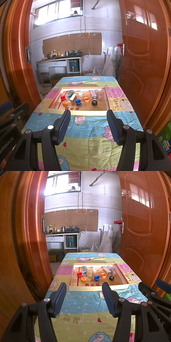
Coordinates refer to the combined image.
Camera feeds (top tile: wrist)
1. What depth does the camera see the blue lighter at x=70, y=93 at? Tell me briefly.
Close to 503 mm.
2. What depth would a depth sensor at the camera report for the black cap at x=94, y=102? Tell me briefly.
Its depth is about 412 mm.
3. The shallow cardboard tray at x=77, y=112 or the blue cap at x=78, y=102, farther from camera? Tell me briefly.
The blue cap is the more distant one.
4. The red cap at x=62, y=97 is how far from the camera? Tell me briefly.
The camera is 469 mm from the red cap at x=62, y=97.
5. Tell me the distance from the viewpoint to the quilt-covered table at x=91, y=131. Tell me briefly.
The depth is 273 mm.
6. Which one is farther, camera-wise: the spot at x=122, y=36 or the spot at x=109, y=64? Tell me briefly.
The spot at x=109, y=64 is further away.
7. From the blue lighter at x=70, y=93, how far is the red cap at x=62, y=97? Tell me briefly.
Around 55 mm, point to point.
